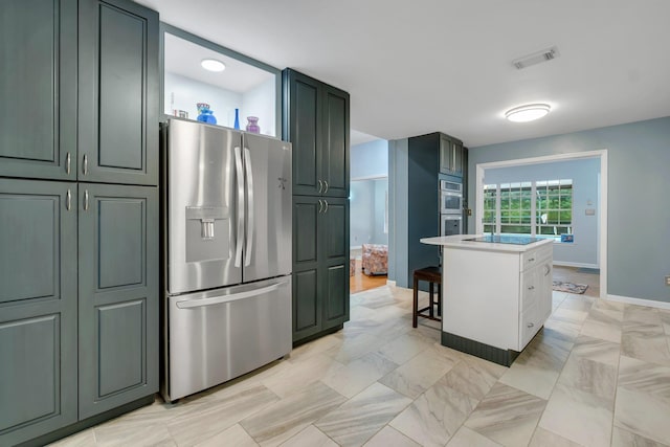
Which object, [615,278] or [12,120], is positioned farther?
[615,278]

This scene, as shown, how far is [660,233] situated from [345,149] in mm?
4242

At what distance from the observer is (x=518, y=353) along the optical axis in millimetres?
2457

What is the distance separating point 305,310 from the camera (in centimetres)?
268

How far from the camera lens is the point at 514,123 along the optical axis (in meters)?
4.00

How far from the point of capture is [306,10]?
1.85 metres

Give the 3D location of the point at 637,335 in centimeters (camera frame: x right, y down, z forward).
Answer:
(300, 111, 294)

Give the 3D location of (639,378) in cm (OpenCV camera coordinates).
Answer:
(223, 114, 217)

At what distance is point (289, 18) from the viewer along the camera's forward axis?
1.92 meters

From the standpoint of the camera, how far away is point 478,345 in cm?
250

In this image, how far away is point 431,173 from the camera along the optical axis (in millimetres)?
4535

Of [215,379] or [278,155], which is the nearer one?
[215,379]

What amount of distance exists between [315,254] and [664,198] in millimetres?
4544

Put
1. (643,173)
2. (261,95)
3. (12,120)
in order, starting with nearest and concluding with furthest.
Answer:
(12,120), (261,95), (643,173)

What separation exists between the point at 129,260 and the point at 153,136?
0.76 m

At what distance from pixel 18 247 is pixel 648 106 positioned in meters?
5.67

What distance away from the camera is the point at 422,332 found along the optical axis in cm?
303

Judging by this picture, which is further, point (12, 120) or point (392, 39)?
point (392, 39)

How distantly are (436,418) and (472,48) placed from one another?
257cm

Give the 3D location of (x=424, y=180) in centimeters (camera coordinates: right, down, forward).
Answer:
(139, -67, 461)

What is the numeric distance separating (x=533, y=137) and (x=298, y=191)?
424cm

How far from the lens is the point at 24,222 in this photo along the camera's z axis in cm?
143

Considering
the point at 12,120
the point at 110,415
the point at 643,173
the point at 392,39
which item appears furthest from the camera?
the point at 643,173
